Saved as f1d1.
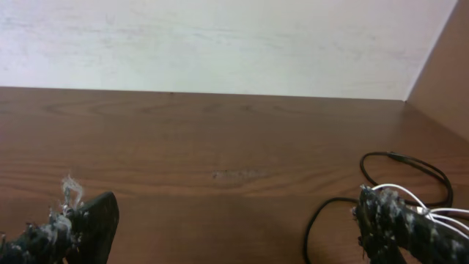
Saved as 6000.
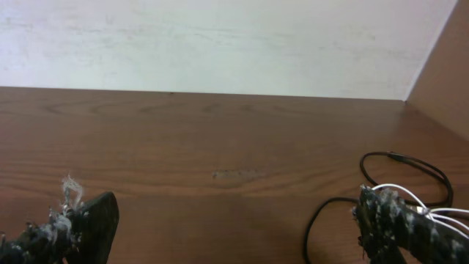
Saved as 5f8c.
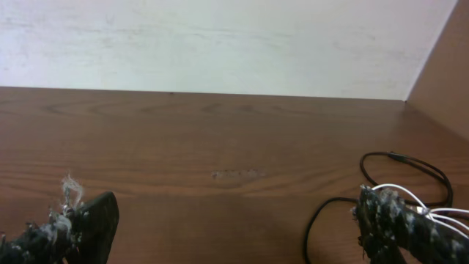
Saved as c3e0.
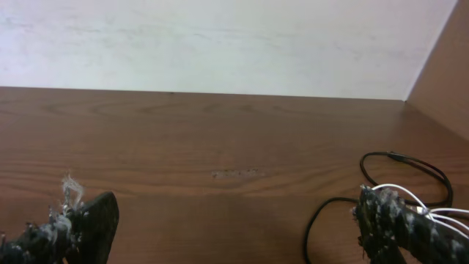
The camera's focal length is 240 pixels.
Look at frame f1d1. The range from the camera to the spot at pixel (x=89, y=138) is 41.1 cm.
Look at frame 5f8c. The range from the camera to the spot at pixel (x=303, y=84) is 62.0 cm.
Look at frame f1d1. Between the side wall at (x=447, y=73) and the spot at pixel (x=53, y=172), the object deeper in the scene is the side wall at (x=447, y=73).
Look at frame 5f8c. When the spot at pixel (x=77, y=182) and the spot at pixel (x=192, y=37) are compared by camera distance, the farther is the spot at pixel (x=192, y=37).
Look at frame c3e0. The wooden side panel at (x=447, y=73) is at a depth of 55.4 cm.
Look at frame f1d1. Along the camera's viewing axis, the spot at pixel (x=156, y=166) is 36.3 cm out.
